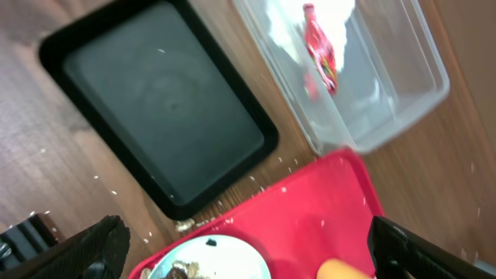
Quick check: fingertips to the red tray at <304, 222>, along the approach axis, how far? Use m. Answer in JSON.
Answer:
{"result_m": 0.236}
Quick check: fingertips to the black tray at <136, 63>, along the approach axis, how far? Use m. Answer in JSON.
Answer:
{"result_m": 0.277}
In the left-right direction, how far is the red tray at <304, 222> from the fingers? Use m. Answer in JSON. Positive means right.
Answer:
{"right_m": 0.091}
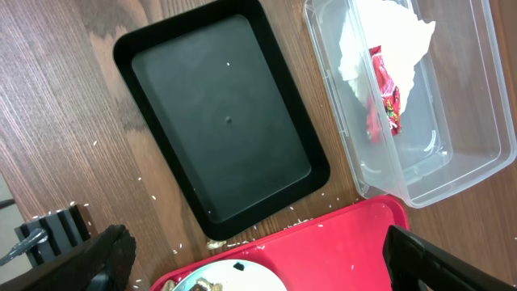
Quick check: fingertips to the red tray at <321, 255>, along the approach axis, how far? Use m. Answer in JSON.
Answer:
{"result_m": 0.216}
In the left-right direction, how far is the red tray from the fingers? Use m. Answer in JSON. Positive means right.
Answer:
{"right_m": 0.097}
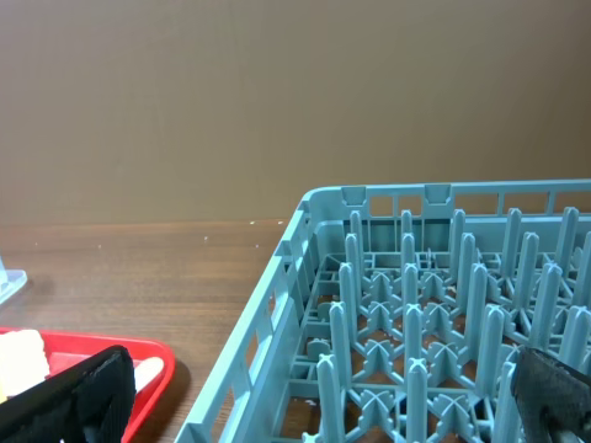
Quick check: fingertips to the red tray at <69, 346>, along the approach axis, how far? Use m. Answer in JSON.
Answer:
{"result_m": 0.230}
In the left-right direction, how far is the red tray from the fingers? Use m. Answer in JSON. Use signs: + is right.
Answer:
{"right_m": -0.252}
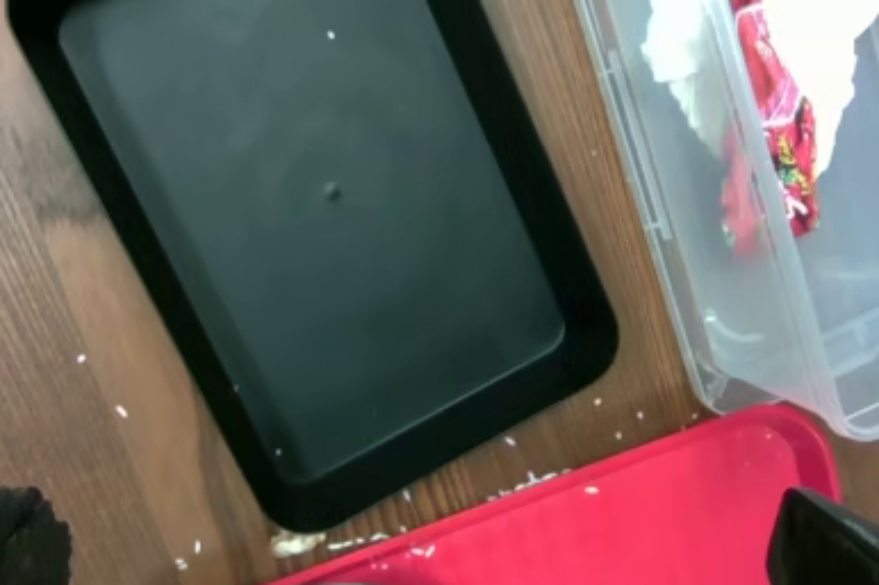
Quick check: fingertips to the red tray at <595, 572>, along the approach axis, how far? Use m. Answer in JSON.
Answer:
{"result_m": 0.216}
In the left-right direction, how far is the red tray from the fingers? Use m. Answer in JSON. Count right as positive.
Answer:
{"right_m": 0.097}
